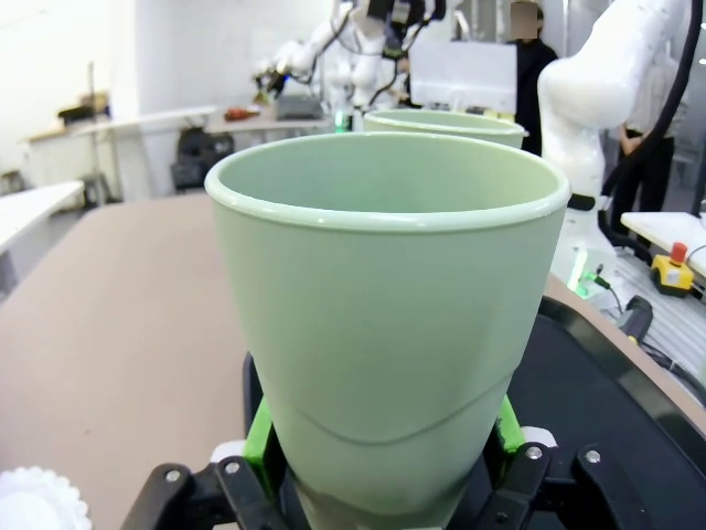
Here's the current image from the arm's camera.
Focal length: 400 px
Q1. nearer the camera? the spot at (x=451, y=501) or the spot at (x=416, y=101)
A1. The spot at (x=451, y=501).

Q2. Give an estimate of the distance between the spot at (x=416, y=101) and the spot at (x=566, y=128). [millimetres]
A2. ~1702 millimetres.

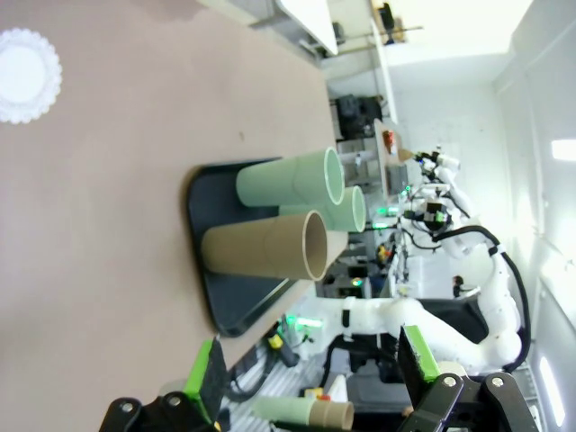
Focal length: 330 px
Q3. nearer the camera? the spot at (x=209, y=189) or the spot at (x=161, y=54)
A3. The spot at (x=161, y=54).

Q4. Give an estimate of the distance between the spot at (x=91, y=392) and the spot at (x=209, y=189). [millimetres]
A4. ~316 millimetres.

